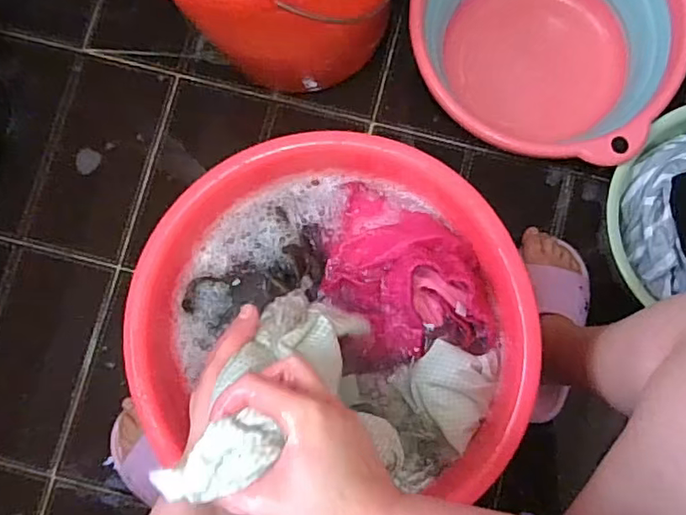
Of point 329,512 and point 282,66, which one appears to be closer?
point 329,512

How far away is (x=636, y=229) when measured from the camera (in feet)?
2.255

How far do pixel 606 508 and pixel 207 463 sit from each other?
0.294 m

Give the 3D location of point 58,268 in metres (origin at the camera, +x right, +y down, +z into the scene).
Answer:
(-0.434, 0.022, 0.935)

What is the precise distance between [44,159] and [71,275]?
179 mm

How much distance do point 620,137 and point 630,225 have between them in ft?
0.366

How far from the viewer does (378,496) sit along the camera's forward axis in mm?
317

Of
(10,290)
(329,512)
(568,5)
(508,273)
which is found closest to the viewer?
(329,512)

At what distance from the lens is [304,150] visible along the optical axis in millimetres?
532

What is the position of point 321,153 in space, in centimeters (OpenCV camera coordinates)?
(-1.6, -9.4, 53.4)

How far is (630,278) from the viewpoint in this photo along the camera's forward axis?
670 millimetres

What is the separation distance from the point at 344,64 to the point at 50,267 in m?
0.546

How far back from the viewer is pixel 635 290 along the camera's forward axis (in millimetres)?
668

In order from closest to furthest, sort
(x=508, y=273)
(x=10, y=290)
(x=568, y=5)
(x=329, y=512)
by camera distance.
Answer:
(x=329, y=512) → (x=508, y=273) → (x=568, y=5) → (x=10, y=290)

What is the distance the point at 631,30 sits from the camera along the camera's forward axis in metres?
0.781

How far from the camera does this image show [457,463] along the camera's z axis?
518mm

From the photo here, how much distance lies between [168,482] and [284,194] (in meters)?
0.323

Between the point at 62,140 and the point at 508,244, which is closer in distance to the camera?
the point at 508,244

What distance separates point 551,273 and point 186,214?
47.2 centimetres

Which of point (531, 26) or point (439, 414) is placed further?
point (531, 26)

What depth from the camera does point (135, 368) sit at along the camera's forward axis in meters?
0.514

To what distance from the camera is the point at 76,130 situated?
92.6 centimetres

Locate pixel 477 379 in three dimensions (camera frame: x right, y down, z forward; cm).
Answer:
(13.0, 11.8, 52.4)
